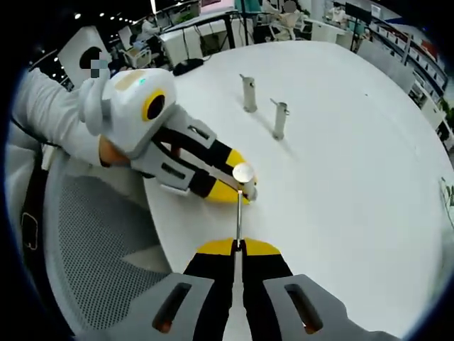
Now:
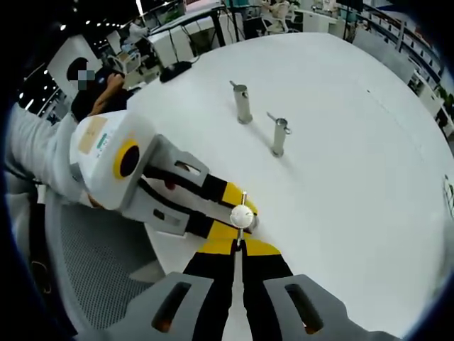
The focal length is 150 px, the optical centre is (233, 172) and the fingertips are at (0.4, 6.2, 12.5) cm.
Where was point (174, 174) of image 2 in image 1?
[185, 136]
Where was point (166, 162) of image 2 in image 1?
[180, 125]
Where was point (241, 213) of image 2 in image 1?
[244, 170]
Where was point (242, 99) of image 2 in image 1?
[249, 88]
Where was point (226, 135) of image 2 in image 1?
[233, 120]
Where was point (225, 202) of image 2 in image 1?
[229, 165]
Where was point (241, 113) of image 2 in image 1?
[247, 102]
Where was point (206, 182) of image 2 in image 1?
[213, 145]
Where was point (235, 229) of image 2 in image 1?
[235, 192]
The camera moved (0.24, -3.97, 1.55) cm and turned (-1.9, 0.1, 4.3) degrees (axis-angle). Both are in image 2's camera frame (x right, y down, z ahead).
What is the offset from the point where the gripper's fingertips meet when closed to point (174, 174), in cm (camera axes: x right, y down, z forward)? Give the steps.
In image 1: (185, 136)
Lens distortion: small
With the camera's turn undone = (185, 136) rotated by (1.9, -0.1, -4.3) degrees = (182, 134)
Disparity in y = 134 − 174 = -40 px
Pixels from centre = 134 − 172 = -38 px
Depth = (focal length × move down − pixels from centre × move ahead) / disparity = (150 × (-3.97) − (-38) × 1.55) / (-40) = (-595.5 − (-58.9)) / (-40) = -536.6 / (-40) = 13.4 cm
Right of the camera ≈ -5.6 cm
Down from the camera ≈ 0.1 cm
From the fingertips = (right, down, depth) − fingertips = (-5.6, 0.1, 13.4) − (0.4, 6.2, 12.5) = (-6.0, -6.1, 0.9) cm
Would the fingertips close on that exact spot? no
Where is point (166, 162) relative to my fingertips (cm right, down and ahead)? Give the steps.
In image 1: (180, 125)
Lens distortion: small
With the camera's turn undone = (180, 125) rotated by (1.9, -0.1, -4.3) degrees = (176, 124)
Disparity in y = 124 − 162 = -38 px
Pixels from centre = 124 − 172 = -48 px
Depth = (focal length × move down − pixels from centre × move ahead) / disparity = (150 × (-3.97) − (-48) × 1.55) / (-38) = (-595.5 − (-74.4)) / (-38) = -521.1 / (-38) = 13.7 cm
Right of the camera ≈ -6.6 cm
Down from the camera ≈ -1.0 cm
From the fingertips = (right, down, depth) − fingertips = (-6.6, -1.0, 13.7) − (0.4, 6.2, 12.5) = (-7.0, -7.2, 1.2) cm
Would the fingertips close on that exact spot? no
